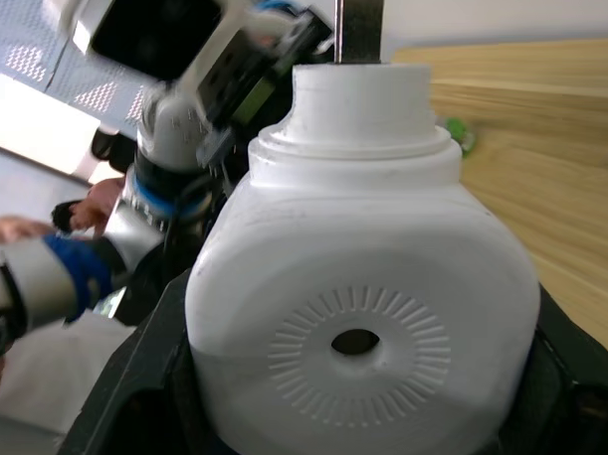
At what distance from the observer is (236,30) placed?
15.5 cm

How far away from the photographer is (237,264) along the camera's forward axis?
2.29 inches

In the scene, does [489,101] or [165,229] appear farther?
[489,101]

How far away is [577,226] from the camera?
30.4 cm

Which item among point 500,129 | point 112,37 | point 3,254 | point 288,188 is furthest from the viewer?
point 500,129

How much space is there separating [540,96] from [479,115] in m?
0.065

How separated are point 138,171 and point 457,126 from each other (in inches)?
12.27

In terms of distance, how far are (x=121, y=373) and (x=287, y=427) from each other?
0.030 metres

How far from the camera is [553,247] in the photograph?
313 mm

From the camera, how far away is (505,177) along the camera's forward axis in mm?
372

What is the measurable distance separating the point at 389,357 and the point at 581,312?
28.8 cm

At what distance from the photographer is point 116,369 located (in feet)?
0.204

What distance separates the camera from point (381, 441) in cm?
7.1

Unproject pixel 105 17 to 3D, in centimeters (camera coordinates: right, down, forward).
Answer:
(-6.6, -7.0, 12.7)

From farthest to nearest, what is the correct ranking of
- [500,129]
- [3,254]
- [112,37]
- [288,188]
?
[500,129]
[3,254]
[112,37]
[288,188]

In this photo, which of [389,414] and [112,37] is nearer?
[389,414]

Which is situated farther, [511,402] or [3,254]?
[3,254]

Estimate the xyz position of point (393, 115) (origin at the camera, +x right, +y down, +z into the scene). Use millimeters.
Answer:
(14, -17, 59)

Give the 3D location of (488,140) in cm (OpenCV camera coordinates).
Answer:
(19.4, -9.2, 40.4)

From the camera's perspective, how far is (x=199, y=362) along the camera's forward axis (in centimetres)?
6.5

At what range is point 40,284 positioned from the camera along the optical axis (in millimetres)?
271
